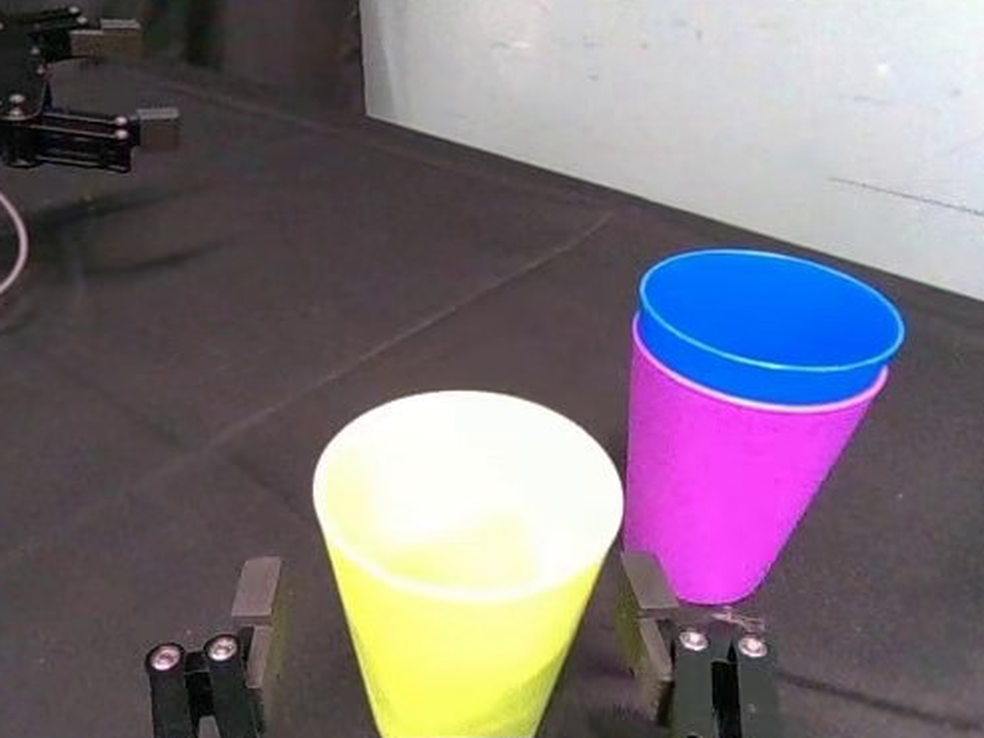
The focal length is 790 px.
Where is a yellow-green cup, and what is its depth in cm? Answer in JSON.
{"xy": [468, 505], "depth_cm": 19.5}
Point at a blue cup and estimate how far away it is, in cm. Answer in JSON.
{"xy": [761, 326], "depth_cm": 23.4}
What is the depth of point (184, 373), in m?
0.344
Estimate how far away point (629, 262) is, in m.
0.429
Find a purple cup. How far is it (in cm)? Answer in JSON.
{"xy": [725, 471], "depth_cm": 20.1}
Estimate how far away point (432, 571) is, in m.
0.197
